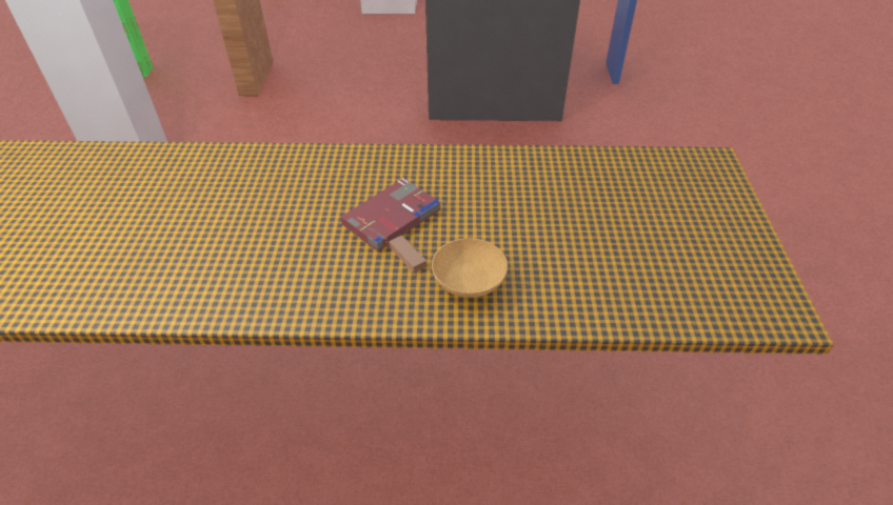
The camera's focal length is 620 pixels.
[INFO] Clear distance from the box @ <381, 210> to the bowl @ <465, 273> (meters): 0.105 m
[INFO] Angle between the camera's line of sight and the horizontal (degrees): 45 deg
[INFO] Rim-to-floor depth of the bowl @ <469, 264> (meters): 0.035 m
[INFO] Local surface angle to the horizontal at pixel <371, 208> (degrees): 0 deg
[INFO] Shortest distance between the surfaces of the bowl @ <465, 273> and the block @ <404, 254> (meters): 0.024 m
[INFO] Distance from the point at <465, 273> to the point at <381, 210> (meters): 0.221 m
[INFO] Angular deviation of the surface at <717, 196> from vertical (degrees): 90 deg
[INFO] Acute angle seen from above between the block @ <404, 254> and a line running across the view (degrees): 54 deg
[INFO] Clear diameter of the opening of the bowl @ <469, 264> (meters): 0.129 m
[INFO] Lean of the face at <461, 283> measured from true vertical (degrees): 90 deg
